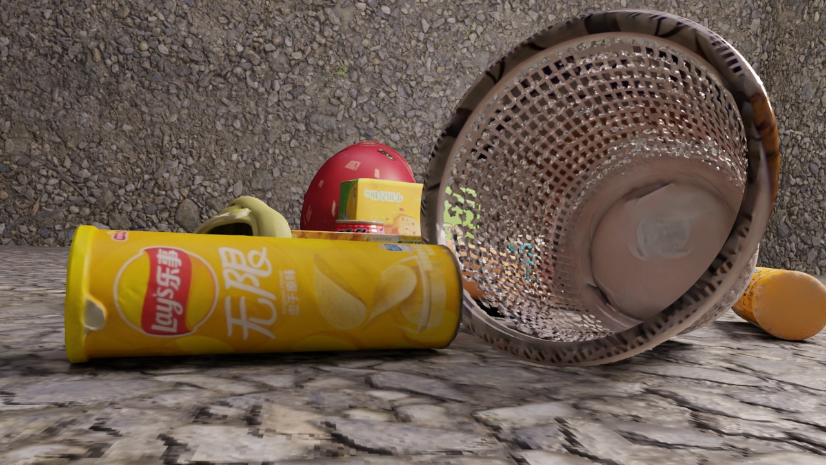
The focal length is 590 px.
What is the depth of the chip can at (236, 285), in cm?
34.8
